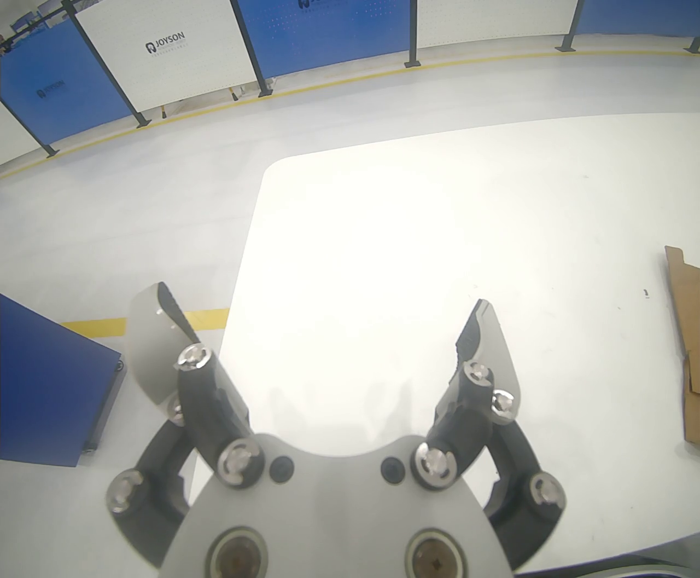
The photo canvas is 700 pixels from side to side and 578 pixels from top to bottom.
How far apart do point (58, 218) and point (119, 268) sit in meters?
1.277

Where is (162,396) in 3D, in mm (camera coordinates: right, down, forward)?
(-56, 34, 80)

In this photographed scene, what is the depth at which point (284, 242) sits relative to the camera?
39.2 centimetres

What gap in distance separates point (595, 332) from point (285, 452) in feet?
1.072

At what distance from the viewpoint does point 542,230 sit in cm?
32.9

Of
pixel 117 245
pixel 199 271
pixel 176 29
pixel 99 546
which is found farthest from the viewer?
pixel 176 29

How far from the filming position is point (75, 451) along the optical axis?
890 millimetres

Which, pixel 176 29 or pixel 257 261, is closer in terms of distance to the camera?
pixel 257 261

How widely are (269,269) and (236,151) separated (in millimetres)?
2221

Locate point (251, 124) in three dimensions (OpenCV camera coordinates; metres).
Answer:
(-0.830, -1.539, 2.403)

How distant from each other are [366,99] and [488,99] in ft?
3.235

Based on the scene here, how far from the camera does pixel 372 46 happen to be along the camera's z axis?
2442mm

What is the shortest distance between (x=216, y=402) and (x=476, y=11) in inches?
133.83

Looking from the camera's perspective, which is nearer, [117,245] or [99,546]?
[99,546]

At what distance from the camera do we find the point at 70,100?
2744 millimetres

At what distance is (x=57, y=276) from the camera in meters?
1.634

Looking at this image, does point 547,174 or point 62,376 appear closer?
point 547,174

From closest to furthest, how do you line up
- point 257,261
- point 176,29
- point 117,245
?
point 257,261
point 117,245
point 176,29

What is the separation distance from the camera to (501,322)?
27.0cm

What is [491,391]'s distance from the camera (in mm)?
77

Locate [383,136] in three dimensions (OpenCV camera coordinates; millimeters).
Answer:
(308, -1100, 1863)

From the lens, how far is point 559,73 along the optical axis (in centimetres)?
201.0

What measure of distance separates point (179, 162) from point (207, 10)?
1463 mm
